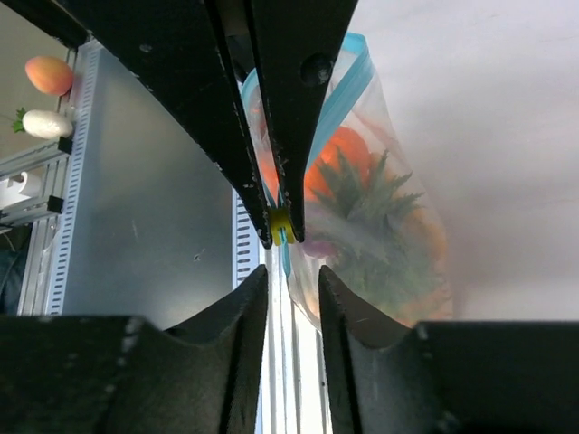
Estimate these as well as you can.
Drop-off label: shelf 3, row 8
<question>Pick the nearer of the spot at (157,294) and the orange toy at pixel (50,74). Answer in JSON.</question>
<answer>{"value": "spot at (157,294)"}</answer>
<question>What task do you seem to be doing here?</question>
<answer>I seem to be gripping the slider of a clear zip bag to open or close it.</answer>
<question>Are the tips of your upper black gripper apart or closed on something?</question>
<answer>They are closed on a small yellow piece.</answer>
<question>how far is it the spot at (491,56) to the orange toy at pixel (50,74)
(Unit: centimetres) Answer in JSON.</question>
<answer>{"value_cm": 74.2}</answer>
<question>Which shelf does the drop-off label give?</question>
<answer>Shelf 3</answer>
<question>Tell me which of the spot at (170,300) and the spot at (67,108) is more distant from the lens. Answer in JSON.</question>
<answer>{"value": "spot at (67,108)"}</answer>
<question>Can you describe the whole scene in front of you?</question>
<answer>A black gripper is pinching a yellow piece at the blue edge of a clear bag with orange and spiky green items inside. Below is a smooth grey surface with a pale, ruler-like edge strip. A round orange item and a white item with a green top lie off to the left side, and dark jaw-like shapes fill the bottom of the view.</answer>
